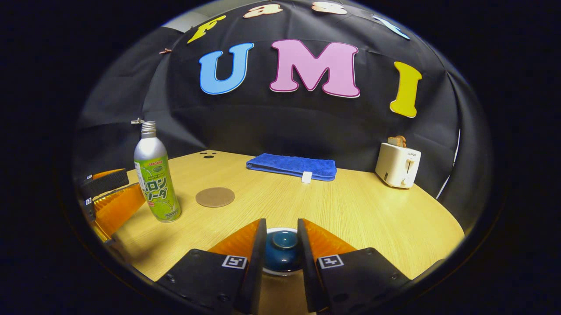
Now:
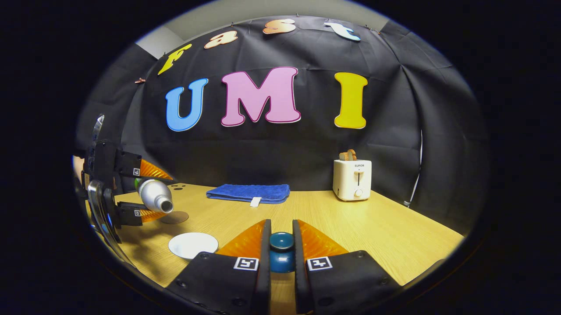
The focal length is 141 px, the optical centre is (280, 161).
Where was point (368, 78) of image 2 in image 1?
[422, 73]
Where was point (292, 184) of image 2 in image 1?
[337, 160]
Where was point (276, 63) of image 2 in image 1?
[333, 38]
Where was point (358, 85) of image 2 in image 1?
[414, 77]
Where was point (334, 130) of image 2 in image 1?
[387, 114]
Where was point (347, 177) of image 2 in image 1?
[399, 164]
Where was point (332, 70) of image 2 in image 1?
[391, 57]
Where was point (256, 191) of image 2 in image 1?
[304, 164]
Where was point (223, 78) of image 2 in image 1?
[273, 44]
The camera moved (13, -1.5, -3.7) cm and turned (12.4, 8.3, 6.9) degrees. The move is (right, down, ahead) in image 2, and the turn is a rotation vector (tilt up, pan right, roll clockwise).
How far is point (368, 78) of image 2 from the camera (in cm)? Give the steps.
In image 1: (422, 73)
Lens distortion: too large to triangulate
Depth ~ 48.2 cm
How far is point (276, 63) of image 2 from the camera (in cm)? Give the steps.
In image 1: (333, 38)
Lens distortion: too large to triangulate
Depth ~ 54.3 cm
